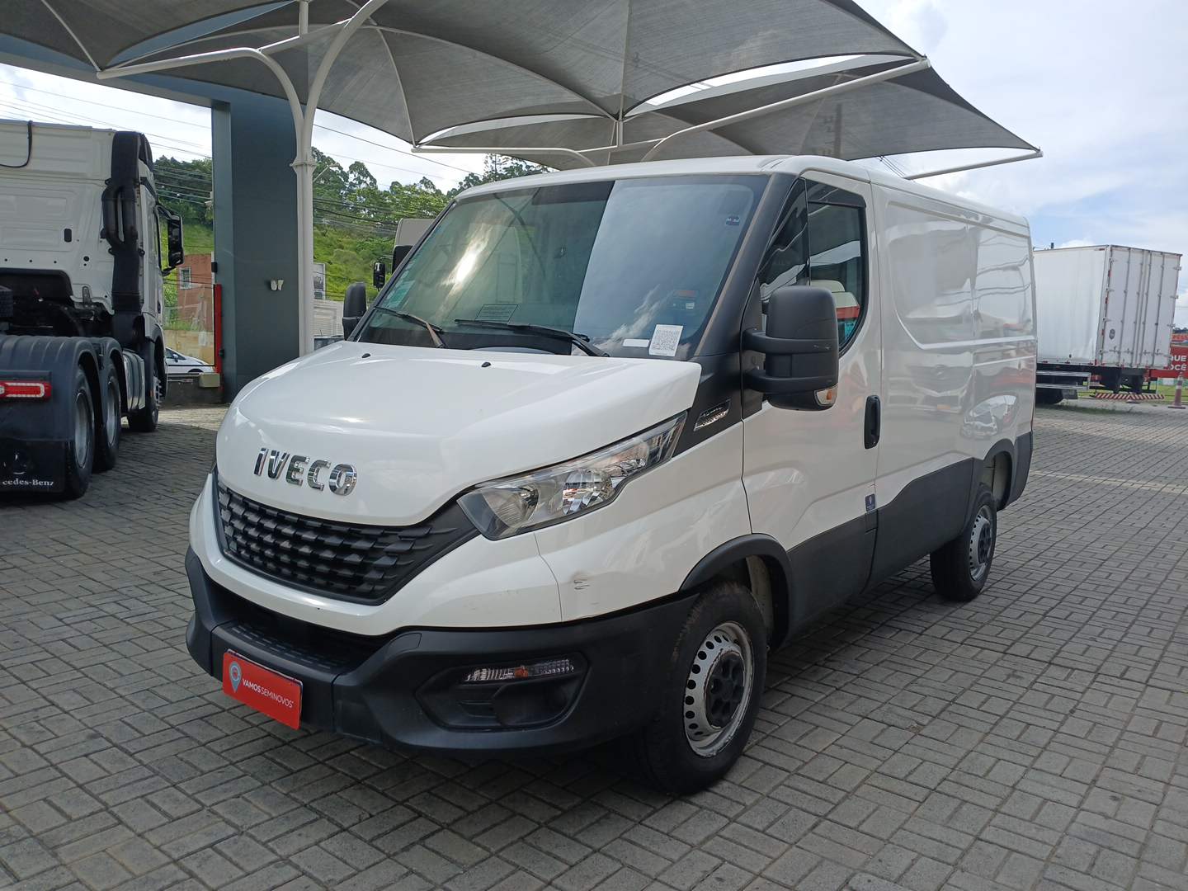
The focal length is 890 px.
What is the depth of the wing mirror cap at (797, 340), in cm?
266.8
